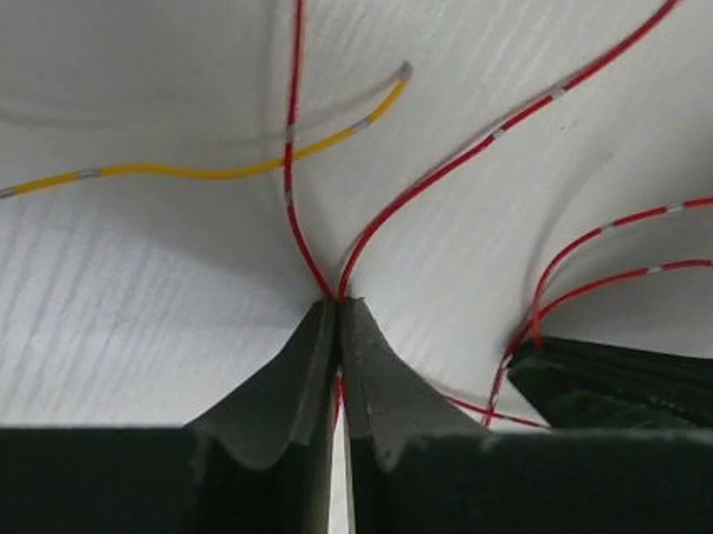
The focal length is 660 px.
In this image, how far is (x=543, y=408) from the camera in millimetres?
174

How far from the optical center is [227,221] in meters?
0.12

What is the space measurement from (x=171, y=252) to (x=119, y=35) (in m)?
0.04

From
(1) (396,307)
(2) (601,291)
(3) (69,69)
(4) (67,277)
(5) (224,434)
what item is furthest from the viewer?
(2) (601,291)

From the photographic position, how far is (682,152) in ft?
0.51

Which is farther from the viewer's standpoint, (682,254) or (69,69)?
(682,254)

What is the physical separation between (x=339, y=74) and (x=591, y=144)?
0.204 ft

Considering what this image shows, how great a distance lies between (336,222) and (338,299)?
0.02 meters

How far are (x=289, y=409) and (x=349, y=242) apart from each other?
0.06 metres

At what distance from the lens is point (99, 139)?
0.353ft

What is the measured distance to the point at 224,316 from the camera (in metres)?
0.14

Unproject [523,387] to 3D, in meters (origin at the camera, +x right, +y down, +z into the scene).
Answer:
(0.044, 0.032, 0.175)

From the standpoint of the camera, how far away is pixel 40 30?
0.09 metres

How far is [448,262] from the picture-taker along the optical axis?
0.15 meters

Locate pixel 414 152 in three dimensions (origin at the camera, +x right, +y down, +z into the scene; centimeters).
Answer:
(1.2, -2.3, 13.0)

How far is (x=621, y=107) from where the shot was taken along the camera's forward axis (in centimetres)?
13.9

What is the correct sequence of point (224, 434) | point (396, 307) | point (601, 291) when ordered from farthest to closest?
point (601, 291)
point (396, 307)
point (224, 434)

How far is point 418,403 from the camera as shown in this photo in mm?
87

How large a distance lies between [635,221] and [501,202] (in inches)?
1.63

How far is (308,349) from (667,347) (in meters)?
0.14

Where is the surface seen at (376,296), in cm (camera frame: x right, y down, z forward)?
(0.5, 0.7, 15.1)

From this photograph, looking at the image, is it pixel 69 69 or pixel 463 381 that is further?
pixel 463 381
